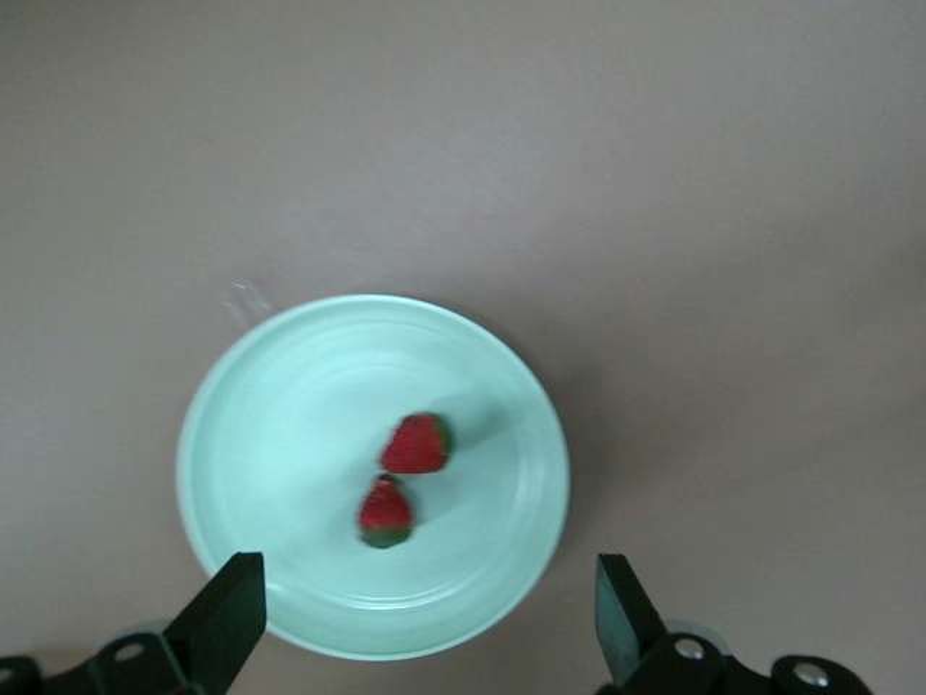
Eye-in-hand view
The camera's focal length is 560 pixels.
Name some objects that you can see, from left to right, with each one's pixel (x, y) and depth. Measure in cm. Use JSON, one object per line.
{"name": "mint green plate", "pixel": [281, 440], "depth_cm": 30.4}
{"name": "red strawberry", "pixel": [385, 520], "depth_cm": 28.5}
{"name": "red strawberry", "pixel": [421, 442], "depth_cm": 28.0}

